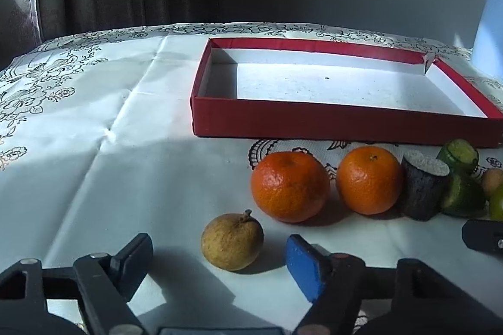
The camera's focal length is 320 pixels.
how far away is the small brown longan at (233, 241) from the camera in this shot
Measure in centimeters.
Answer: 14.4 cm
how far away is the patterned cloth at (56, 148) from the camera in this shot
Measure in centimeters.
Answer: 24.6 cm
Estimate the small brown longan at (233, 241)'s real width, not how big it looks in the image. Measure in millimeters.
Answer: 31 mm
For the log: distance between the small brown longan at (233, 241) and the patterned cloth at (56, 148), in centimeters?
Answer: 18.3 cm
